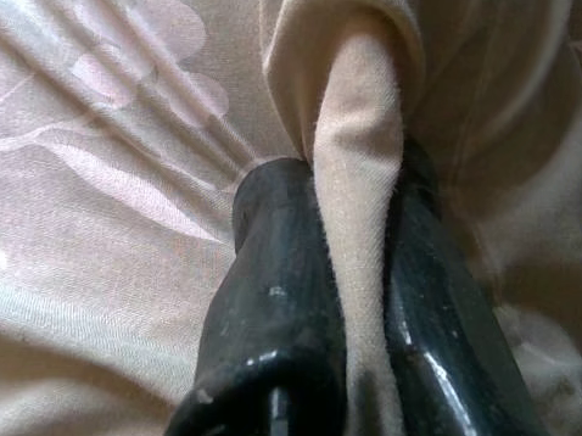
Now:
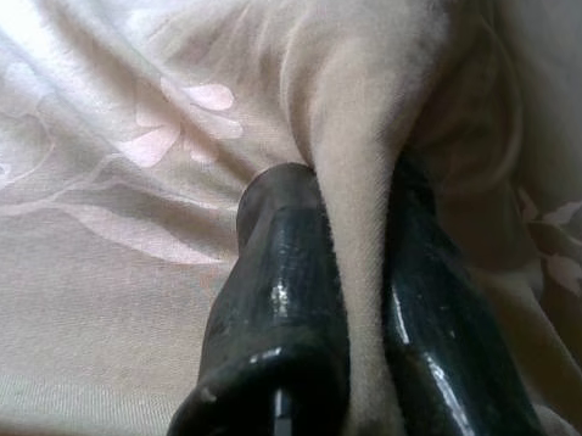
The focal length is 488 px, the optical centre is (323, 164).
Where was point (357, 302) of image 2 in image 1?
moved
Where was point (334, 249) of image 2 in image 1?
moved
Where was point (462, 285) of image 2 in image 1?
on the gripper
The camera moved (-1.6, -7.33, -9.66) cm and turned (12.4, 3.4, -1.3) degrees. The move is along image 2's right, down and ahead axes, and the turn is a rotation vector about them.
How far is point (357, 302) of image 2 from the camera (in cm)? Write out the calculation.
Same point in image 1: it moved, so can't triangulate
Depth: about 5.7 cm
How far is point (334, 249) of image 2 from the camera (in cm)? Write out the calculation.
Same point in image 1: it moved, so can't triangulate
Depth: about 6.1 cm
